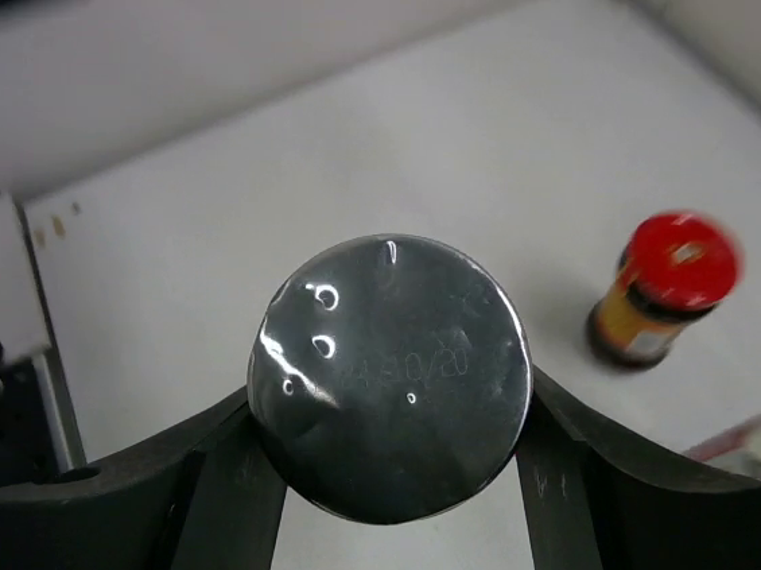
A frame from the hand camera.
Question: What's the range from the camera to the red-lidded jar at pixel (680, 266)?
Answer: 12.3 in

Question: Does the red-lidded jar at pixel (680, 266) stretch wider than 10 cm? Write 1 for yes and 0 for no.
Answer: 0

